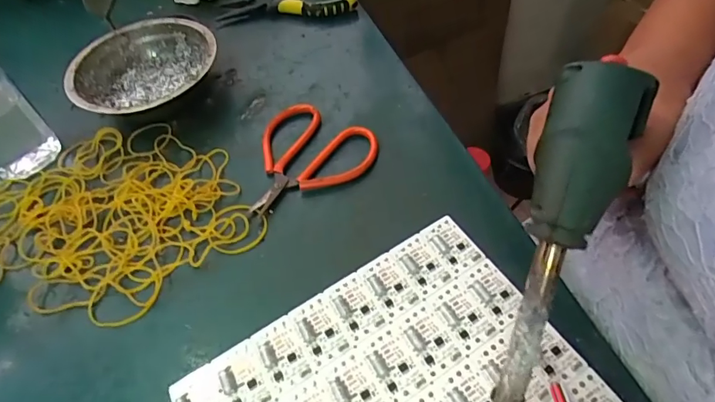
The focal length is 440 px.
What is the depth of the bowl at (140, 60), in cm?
40.9
